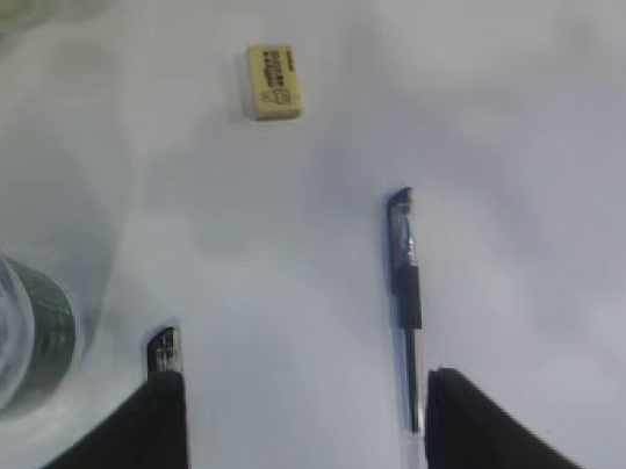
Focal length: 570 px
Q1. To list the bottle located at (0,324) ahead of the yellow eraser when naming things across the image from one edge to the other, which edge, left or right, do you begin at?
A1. Left

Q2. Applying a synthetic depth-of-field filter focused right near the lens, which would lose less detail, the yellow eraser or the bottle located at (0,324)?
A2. The bottle

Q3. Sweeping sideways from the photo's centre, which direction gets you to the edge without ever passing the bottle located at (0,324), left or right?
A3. Right

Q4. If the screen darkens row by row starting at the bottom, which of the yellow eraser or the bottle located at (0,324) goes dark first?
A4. The bottle

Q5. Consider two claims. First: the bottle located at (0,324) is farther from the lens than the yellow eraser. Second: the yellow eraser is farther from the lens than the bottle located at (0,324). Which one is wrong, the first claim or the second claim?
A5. The first claim

